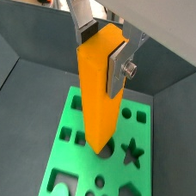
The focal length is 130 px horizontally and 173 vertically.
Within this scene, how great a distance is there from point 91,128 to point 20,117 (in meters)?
0.293

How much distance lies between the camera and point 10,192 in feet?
1.020

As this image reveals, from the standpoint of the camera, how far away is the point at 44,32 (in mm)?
418

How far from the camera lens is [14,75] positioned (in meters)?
0.458

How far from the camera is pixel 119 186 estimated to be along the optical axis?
11.16 inches

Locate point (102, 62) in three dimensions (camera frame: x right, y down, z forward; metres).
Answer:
(0.004, -0.025, 0.127)

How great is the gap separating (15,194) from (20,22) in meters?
0.366

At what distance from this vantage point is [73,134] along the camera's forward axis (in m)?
0.328

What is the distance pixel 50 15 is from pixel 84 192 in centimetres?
36.6

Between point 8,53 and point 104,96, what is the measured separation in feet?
1.505

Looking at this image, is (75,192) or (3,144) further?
(3,144)

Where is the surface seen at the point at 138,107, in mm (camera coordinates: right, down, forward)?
(112, 19, 370)

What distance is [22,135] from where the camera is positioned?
14.62 inches

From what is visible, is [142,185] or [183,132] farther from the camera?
[183,132]

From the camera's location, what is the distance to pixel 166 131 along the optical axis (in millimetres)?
361

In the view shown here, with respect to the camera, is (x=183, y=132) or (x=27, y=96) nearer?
(x=183, y=132)

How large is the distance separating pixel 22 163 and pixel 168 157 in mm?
371

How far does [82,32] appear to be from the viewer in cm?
13.2

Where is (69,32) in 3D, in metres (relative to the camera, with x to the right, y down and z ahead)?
(-0.087, -0.149, 0.404)

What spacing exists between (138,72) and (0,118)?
432 millimetres

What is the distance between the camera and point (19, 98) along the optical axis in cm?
42.1

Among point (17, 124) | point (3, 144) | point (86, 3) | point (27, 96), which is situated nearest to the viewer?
point (86, 3)

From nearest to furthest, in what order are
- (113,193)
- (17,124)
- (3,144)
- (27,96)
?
(113,193)
(3,144)
(17,124)
(27,96)
